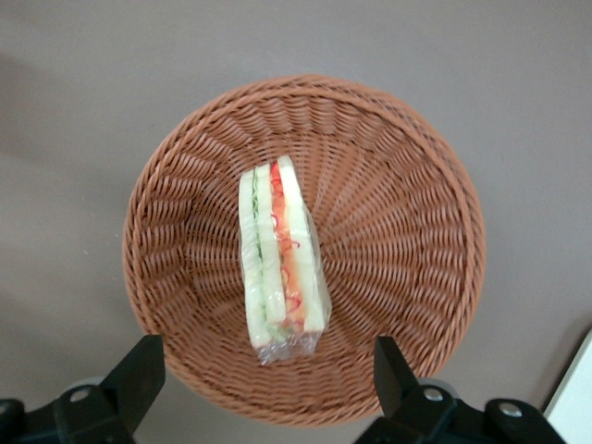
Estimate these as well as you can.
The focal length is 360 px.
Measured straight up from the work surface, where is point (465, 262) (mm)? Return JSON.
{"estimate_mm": 54}

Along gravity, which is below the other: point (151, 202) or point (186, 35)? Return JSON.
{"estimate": "point (186, 35)"}

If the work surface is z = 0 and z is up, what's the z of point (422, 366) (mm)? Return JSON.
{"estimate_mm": 59}

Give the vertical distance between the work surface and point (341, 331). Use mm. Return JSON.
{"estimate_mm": 15}

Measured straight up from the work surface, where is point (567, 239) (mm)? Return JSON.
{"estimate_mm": 0}

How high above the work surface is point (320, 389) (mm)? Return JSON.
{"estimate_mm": 37}

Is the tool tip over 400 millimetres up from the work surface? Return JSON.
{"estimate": false}

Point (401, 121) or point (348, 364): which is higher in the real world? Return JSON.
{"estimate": "point (401, 121)"}

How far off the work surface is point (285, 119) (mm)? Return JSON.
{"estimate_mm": 28}

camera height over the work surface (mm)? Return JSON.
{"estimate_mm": 335}

